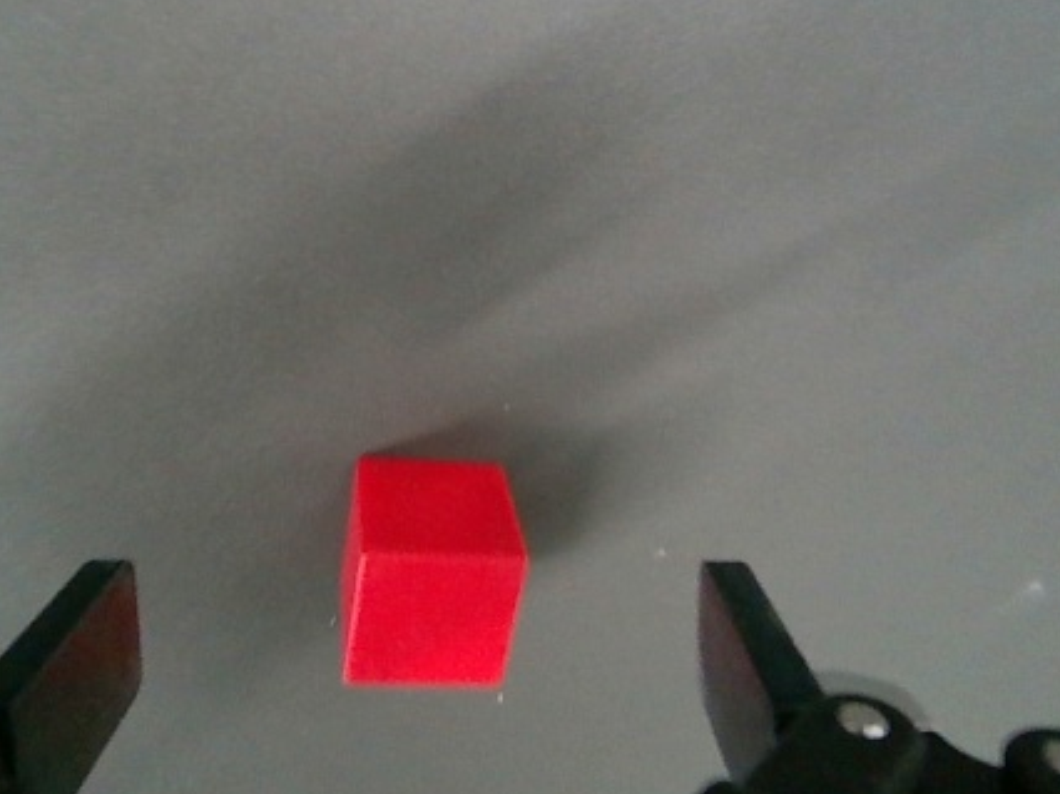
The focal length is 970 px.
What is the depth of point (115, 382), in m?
0.209
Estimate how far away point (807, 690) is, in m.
0.114
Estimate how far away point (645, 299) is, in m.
0.220
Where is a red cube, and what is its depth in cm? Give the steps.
Location: (434, 571)
Edges: (432, 685), (438, 461)
Span in the image = √((438 - 432)² + (685 - 461)²) = 224 px
Physical span ≈ 4.8 cm
Distance = focal length × physical span / span in the image = 970 × 4.8 / 224 = 20.8 cm
